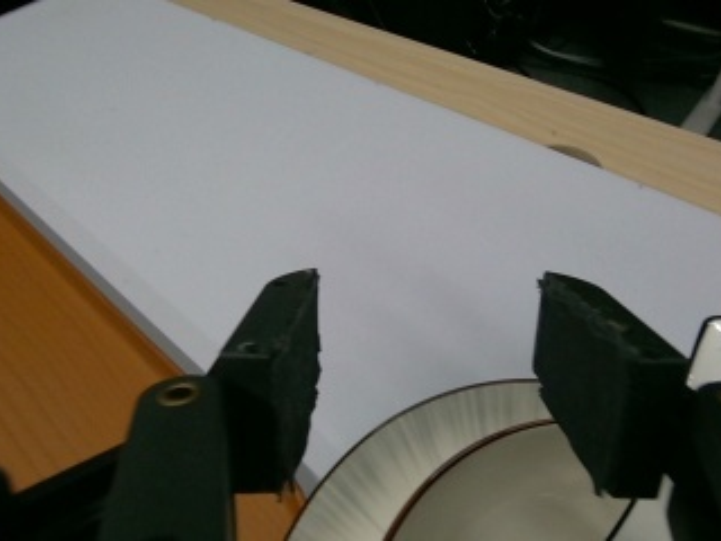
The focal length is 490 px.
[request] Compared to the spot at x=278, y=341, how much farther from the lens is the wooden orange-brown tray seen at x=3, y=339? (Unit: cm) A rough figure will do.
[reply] 18 cm
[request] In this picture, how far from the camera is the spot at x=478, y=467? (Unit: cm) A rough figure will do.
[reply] 12 cm
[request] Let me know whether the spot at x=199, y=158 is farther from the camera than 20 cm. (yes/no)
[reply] Yes
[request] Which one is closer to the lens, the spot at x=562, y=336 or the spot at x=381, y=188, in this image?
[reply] The spot at x=562, y=336
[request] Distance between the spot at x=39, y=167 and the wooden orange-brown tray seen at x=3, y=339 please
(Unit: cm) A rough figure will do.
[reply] 15 cm
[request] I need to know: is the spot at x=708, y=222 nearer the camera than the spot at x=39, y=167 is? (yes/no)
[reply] Yes
